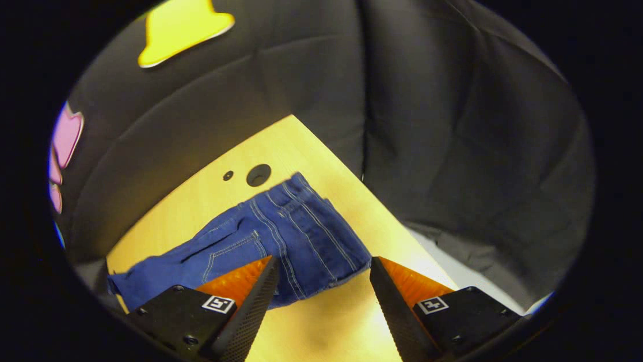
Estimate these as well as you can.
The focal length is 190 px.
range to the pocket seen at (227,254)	0.217 meters
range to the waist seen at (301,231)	0.224 meters
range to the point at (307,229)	0.224 meters
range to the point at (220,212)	0.271 meters
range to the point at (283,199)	0.258 meters
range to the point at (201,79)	0.192 meters
